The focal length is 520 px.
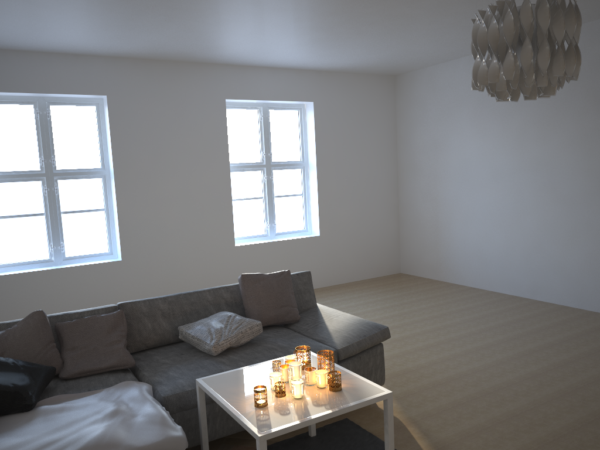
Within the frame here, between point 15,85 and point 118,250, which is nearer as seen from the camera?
point 15,85

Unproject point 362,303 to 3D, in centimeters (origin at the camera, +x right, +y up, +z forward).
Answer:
(72, -80, 594)

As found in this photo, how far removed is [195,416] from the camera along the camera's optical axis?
274cm

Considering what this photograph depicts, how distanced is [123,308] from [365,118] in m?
4.68

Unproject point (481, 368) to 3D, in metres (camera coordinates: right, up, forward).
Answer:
(1.34, -1.01, 3.85)

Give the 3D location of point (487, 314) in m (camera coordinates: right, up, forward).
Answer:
(1.89, -0.82, 5.23)

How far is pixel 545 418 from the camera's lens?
3.06 meters

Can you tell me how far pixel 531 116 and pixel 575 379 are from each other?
3.02m

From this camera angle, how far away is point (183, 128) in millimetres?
5752

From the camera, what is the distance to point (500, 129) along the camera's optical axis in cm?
587

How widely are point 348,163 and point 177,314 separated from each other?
4033mm

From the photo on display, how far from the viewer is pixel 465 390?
3.50m

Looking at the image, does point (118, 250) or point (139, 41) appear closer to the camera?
point (139, 41)

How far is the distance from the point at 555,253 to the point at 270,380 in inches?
164

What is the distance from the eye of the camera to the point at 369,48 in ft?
18.2

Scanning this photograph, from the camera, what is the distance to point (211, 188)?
19.6 feet

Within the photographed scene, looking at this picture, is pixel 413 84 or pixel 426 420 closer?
pixel 426 420

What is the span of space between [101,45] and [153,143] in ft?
3.67

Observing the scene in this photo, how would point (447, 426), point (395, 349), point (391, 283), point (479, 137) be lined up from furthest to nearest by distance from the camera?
point (391, 283)
point (479, 137)
point (395, 349)
point (447, 426)

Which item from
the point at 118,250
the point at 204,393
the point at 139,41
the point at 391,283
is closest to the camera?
the point at 204,393

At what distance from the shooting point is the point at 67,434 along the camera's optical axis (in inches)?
87.3

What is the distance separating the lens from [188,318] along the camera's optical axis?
3.50 metres

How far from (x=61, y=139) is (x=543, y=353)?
4.95 meters
